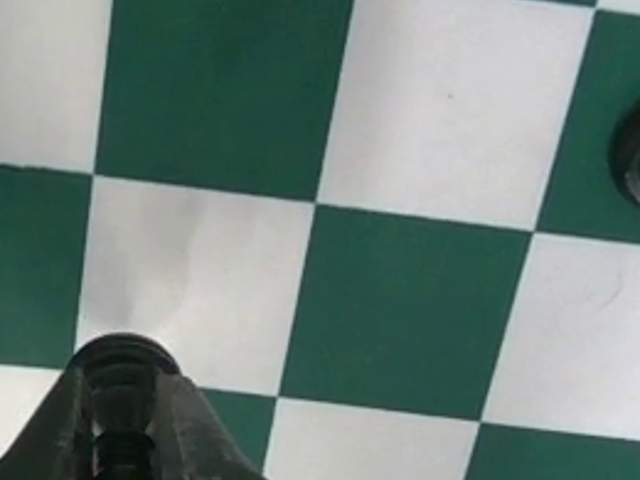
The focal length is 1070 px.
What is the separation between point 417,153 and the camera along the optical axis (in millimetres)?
179

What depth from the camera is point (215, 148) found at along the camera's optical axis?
17.4cm

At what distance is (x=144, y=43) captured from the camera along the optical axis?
16.6 cm

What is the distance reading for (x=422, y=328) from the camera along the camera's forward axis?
19.1 centimetres

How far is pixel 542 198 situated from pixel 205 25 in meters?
0.063

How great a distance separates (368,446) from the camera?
0.651ft

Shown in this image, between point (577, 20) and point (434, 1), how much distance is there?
23 millimetres

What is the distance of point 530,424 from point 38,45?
0.361 ft

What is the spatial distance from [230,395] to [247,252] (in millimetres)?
28

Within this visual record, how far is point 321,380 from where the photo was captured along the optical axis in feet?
0.629

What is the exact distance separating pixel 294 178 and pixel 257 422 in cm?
4.6

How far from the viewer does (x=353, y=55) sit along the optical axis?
17.1cm

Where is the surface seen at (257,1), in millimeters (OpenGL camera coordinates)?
(-10, 37, -166)

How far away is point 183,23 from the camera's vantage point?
16.5 cm

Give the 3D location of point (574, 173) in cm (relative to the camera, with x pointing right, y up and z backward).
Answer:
(4.1, 1.1, -18.4)

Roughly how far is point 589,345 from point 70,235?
0.093 meters

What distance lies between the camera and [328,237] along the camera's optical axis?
182 mm

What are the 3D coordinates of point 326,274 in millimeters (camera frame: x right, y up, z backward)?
(0, -6, -184)
